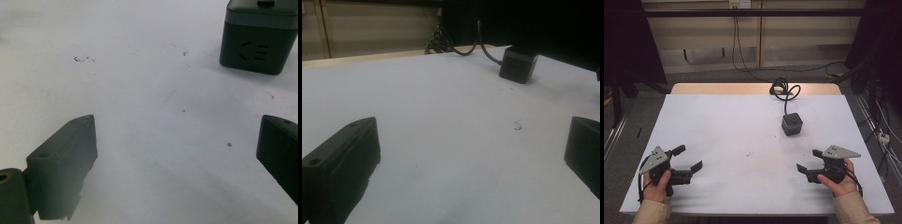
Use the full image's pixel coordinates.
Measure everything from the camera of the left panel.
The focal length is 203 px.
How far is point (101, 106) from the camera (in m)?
0.187
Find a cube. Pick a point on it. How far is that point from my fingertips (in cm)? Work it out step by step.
Where the fingertips would meet: pixel (173, 123), depth ≈ 11.2 cm
Cube: pixel (262, 39), depth ≈ 17.1 cm
Forward = object depth − fingertip depth = 17.1 − 11.2 = 5.9 cm
Right of the fingertips ≈ 8.0 cm
Down from the fingertips ≈ -6.8 cm
Straight-line distance = √(forward² + right² + down²) = √(5.9² + 8.0² + (-6.8)²) = 12.0 cm
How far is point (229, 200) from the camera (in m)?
0.120
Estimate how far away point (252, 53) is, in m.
0.183
